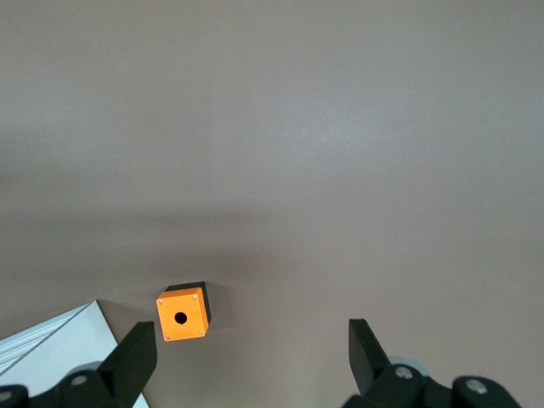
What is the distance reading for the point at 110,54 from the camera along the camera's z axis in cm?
55.9

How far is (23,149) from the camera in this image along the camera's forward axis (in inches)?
22.80

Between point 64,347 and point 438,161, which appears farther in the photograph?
point 438,161

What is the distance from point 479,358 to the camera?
0.625 meters

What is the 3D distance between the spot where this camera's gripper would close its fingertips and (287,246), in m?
0.437

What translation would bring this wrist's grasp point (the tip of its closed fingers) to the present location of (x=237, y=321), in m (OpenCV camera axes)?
(-0.058, 0.160, 0.454)

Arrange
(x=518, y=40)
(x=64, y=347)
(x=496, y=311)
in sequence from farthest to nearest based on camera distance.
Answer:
(x=496, y=311) > (x=518, y=40) > (x=64, y=347)

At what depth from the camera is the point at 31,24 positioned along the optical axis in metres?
0.553

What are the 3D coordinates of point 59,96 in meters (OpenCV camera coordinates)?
(-0.375, -0.190, 0.568)

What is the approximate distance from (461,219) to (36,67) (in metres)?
0.795

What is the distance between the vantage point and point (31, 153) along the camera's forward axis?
0.580m

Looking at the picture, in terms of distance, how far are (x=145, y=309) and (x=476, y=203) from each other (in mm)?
638

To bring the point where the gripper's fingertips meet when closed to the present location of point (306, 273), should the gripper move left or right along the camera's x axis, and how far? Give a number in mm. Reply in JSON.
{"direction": "right", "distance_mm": 70}

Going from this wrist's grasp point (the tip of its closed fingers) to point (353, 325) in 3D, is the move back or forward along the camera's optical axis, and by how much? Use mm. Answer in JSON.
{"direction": "back", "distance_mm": 26}

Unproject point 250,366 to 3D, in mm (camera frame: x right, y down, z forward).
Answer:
(-46, 311, 630)

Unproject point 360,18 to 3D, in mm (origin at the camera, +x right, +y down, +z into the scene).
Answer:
(146, -315, 549)

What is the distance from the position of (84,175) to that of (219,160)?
0.804ft

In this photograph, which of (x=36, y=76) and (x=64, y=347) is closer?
(x=64, y=347)

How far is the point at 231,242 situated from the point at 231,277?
0.216 ft

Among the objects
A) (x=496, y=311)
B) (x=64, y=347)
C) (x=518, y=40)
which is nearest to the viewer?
(x=64, y=347)

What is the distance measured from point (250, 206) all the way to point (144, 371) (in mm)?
459

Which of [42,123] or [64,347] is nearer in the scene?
[64,347]

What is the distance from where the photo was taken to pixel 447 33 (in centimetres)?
55.1

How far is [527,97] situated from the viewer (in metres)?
0.563

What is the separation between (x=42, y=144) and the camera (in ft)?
1.896

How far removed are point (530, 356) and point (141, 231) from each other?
771 millimetres

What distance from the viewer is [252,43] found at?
55.5 cm
